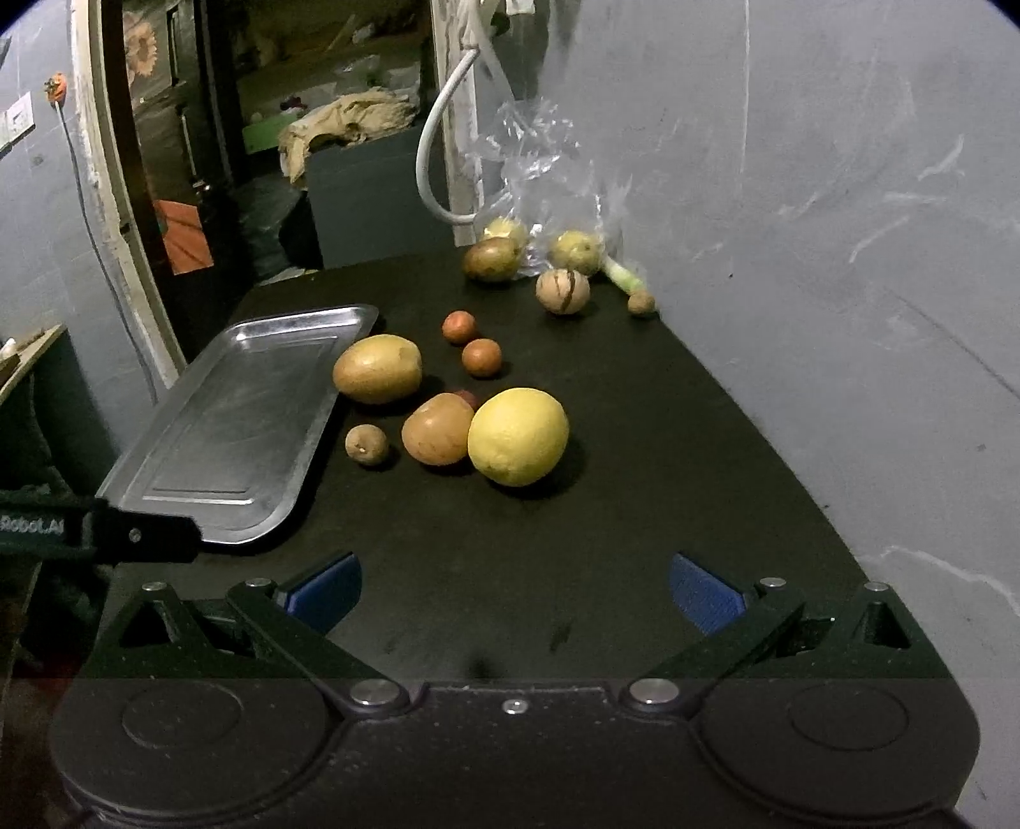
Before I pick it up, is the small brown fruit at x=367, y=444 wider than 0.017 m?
yes

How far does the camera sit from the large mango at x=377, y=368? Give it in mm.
328

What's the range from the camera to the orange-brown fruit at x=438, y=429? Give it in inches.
11.2

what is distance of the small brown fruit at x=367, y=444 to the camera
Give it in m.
0.298

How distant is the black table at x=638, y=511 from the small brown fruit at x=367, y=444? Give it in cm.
17.4

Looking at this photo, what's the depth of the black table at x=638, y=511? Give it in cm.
27.5

